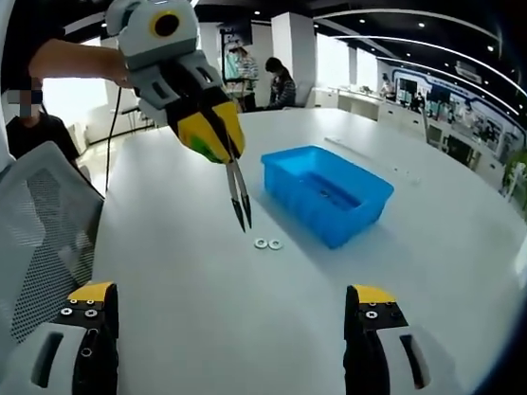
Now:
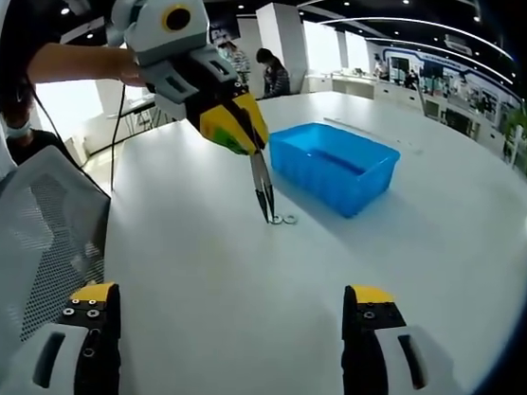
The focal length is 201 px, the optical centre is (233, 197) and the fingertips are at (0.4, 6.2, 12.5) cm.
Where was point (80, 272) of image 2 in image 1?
[71, 270]
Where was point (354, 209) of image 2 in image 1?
[340, 240]
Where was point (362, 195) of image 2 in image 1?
[350, 227]
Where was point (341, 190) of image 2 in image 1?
[329, 220]
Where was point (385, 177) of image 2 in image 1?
[375, 211]
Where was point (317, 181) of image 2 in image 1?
[307, 209]
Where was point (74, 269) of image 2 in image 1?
[65, 267]
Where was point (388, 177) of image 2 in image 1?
[378, 211]
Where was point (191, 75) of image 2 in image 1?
[176, 81]
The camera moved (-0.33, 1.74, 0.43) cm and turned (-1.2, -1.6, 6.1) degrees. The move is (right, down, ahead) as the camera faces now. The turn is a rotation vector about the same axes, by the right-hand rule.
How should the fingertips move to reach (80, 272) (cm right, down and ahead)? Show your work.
In image 1: (71, 270)
Lens distortion: too large to triangulate
Depth ≈ 17.3 cm
Right of the camera ≈ -18.1 cm
Down from the camera ≈ 8.8 cm
Offset = (right, down, depth) - fingertips = (-18.1, 8.8, 17.3) - (0.4, 6.2, 12.5) = (-18.5, 2.6, 4.8) cm
Would the fingertips close on that exact spot? no
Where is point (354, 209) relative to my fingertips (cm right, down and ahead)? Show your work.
In image 1: (340, 240)
Lens distortion: too large to triangulate
Depth ≈ 18.4 cm
Right of the camera ≈ 12.8 cm
Down from the camera ≈ 1.3 cm
Offset = (right, down, depth) - fingertips = (12.8, 1.3, 18.4) - (0.4, 6.2, 12.5) = (12.4, -4.9, 5.9) cm
Would the fingertips close on that exact spot? no
